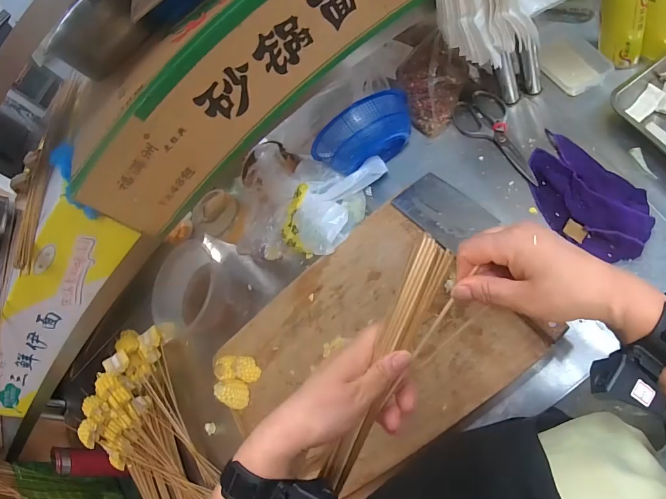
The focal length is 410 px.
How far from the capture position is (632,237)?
43.8 centimetres

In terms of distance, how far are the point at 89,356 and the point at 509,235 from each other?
1.162m

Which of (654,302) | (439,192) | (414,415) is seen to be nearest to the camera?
(654,302)

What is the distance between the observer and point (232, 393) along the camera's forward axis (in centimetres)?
61.0

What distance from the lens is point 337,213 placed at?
644 mm

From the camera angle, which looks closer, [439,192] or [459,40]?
[459,40]

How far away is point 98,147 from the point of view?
1.120ft

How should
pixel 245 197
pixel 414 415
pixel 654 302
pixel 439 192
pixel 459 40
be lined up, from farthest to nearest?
pixel 245 197, pixel 439 192, pixel 414 415, pixel 459 40, pixel 654 302

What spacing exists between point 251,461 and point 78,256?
0.355 meters

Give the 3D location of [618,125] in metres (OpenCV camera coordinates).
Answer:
(0.456, -0.222, 0.526)

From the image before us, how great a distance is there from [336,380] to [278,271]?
468mm

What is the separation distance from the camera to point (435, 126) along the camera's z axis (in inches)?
26.14

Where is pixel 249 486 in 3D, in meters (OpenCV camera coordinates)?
(-0.071, 0.177, 0.267)

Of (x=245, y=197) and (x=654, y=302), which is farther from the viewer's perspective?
(x=245, y=197)

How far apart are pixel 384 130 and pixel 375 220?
0.467 ft

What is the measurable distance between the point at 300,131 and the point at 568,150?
458 mm

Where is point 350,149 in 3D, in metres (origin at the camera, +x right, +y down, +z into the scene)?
(0.023, -0.153, 0.606)

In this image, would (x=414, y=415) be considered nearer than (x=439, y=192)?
Yes

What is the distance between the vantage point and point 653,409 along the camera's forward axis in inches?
8.05

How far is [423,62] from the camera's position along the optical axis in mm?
606

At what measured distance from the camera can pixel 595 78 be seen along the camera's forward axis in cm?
57.9

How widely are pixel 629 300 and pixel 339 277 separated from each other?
45.4 centimetres

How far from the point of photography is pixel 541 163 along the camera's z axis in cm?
55.9
